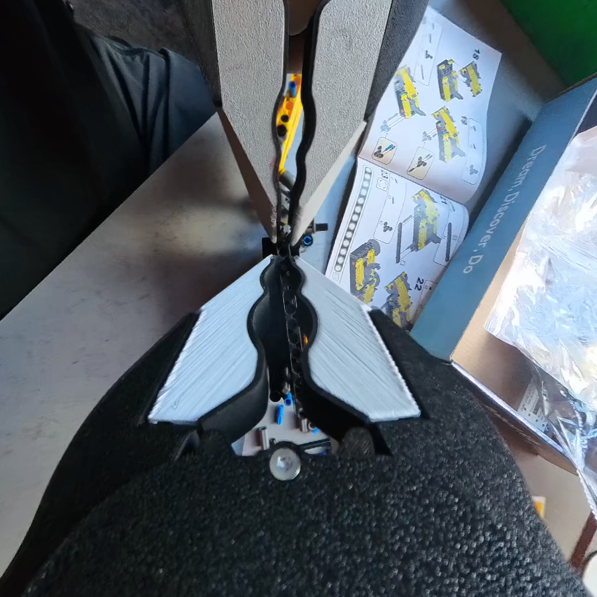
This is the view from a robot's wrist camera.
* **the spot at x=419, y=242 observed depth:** 11 in.
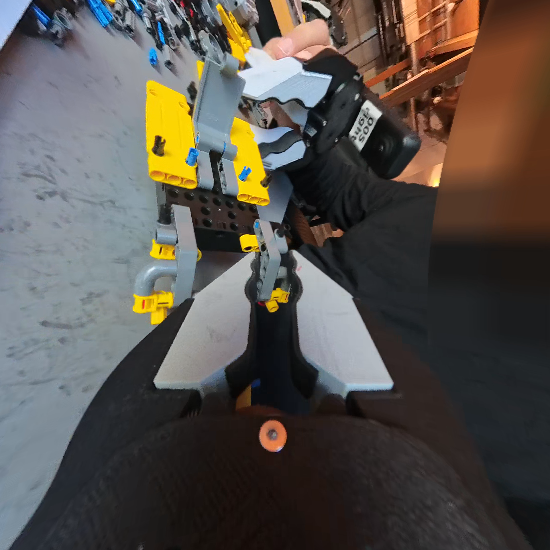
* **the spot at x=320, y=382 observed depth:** 3 in.
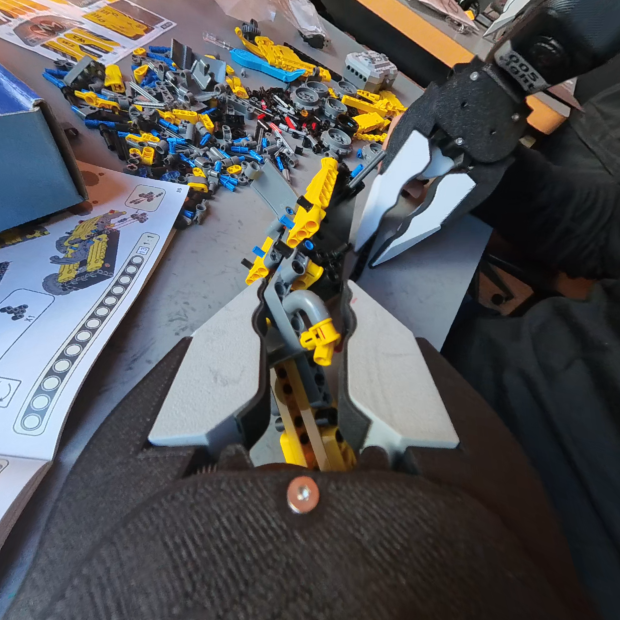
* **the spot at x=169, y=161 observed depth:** 8 in.
